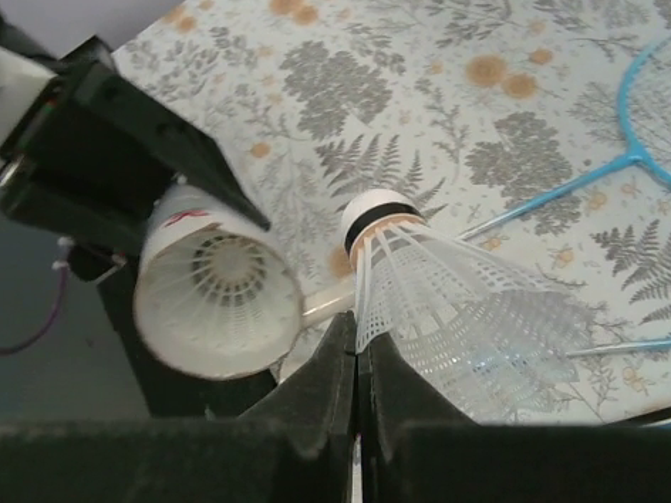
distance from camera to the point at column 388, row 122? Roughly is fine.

around 570 mm

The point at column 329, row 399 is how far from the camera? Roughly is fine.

around 87 mm

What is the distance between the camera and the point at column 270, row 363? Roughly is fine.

around 240 mm

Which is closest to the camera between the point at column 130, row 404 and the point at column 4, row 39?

the point at column 4, row 39

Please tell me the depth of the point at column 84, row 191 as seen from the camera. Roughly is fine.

around 319 mm

